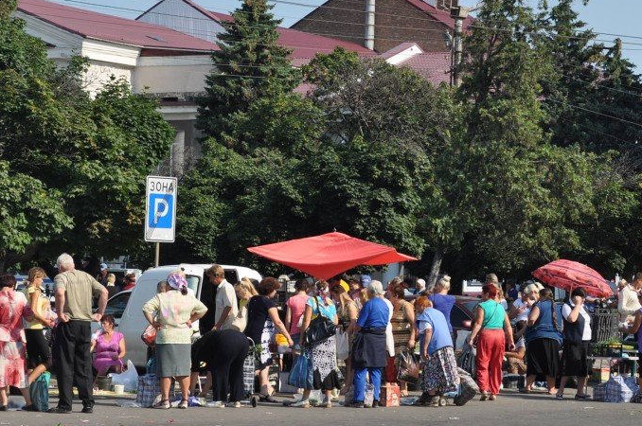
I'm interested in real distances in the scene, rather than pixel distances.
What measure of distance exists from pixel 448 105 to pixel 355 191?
11.1 meters

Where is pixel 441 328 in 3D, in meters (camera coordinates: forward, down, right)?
(17.81, 1.65, 1.71)

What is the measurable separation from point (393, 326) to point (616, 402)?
370cm

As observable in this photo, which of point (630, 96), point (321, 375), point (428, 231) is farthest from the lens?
point (630, 96)

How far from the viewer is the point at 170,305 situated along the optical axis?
16.1 metres

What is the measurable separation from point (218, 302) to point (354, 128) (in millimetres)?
33038

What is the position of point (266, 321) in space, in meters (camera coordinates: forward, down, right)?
(18.16, 1.56, -0.78)

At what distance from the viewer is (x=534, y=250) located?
3970cm

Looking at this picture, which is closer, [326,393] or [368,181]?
[326,393]

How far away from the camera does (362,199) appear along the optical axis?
1322 inches

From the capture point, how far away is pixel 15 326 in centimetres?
1557

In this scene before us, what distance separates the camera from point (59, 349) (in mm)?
15572

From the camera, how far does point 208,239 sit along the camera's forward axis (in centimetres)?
3799

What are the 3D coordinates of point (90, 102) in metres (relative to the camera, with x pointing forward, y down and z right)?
(32.67, -2.87, -5.98)

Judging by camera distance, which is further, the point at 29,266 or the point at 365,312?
the point at 29,266

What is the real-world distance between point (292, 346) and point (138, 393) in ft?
8.38

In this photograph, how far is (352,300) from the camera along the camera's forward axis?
66.1 ft

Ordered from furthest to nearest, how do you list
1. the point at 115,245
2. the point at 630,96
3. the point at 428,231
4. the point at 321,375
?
the point at 630,96
the point at 428,231
the point at 115,245
the point at 321,375

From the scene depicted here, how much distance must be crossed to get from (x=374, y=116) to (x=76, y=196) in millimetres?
20977

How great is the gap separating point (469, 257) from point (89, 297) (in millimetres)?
31099

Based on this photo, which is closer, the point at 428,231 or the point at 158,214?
the point at 158,214

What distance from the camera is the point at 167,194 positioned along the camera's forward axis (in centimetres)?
1871

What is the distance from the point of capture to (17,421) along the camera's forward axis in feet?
47.2
